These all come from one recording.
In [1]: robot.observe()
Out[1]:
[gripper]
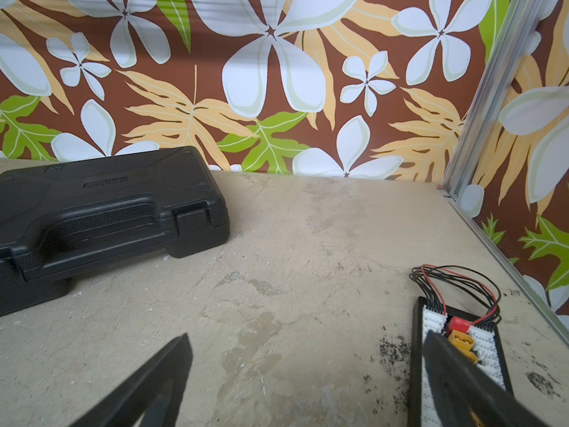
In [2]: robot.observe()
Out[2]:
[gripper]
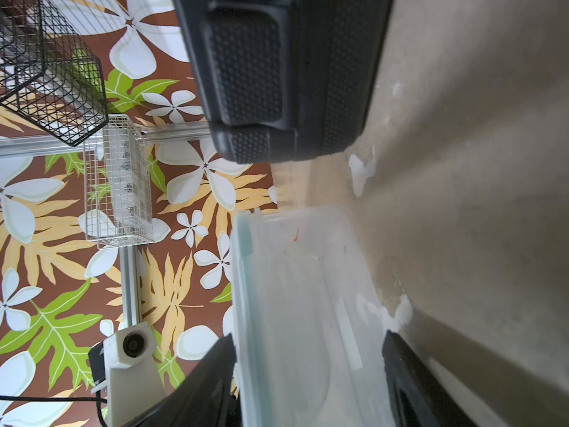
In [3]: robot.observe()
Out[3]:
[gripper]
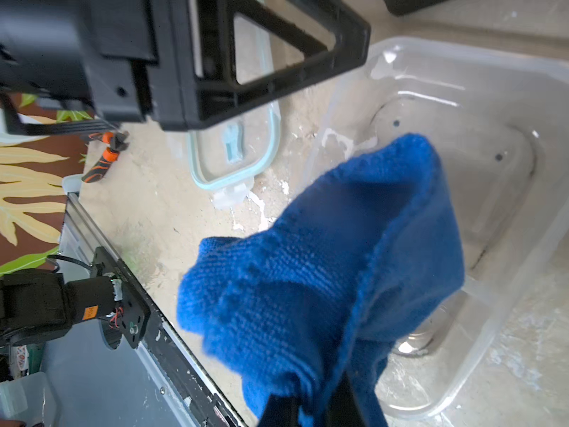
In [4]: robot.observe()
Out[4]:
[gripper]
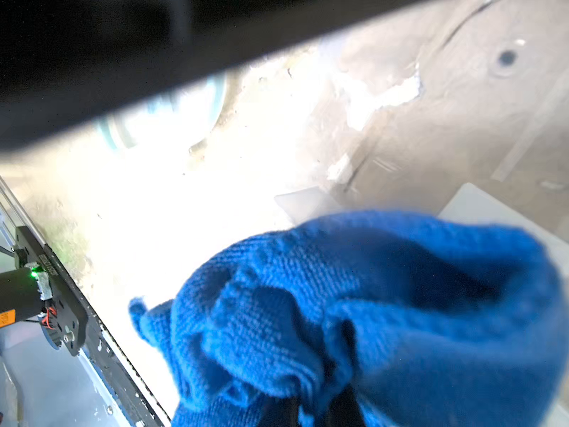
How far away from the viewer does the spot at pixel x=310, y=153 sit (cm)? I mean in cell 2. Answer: 10.1
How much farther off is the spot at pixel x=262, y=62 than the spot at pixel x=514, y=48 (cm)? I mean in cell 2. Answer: 3.1
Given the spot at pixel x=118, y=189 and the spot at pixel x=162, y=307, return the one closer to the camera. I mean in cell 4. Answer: spot at pixel x=162, y=307
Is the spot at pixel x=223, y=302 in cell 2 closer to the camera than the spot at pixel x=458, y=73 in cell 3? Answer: no
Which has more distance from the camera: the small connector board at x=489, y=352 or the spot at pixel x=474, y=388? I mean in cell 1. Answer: small connector board at x=489, y=352
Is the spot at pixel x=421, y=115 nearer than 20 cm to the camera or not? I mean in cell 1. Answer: no
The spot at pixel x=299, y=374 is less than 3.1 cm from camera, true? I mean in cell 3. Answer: no
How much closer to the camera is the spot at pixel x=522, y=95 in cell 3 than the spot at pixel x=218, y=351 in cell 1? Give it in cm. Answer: 6.5
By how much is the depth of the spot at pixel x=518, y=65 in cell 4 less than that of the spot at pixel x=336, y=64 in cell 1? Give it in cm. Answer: 33.2
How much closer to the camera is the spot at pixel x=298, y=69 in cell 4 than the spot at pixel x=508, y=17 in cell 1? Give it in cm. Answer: 22.0
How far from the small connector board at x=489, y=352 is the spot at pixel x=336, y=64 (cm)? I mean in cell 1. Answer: 42.2
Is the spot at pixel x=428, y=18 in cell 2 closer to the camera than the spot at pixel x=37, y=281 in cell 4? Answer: yes
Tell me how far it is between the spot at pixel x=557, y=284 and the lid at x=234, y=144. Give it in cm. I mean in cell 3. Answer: 30.2
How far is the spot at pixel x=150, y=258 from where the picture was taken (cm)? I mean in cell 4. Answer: 22.5
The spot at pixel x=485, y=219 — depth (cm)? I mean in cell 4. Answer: 8.8
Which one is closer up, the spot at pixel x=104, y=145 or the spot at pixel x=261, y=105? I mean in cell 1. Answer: spot at pixel x=261, y=105
